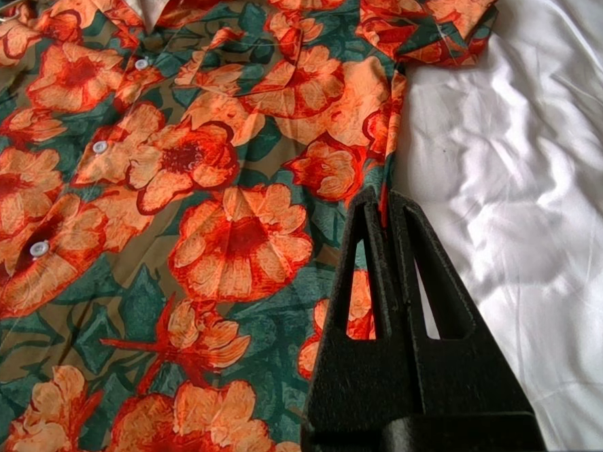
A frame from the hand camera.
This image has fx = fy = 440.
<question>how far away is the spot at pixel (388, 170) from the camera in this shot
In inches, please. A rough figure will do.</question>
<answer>13 inches</answer>
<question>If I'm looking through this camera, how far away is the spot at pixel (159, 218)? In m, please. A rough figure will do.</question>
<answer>0.36 metres</answer>
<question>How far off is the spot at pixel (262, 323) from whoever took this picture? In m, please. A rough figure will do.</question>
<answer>0.30 metres</answer>
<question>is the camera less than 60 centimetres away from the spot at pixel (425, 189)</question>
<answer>yes</answer>
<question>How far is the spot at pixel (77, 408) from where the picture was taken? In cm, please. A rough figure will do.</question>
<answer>29 centimetres</answer>
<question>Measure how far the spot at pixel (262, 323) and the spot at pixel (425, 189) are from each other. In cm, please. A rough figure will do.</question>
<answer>16 centimetres</answer>
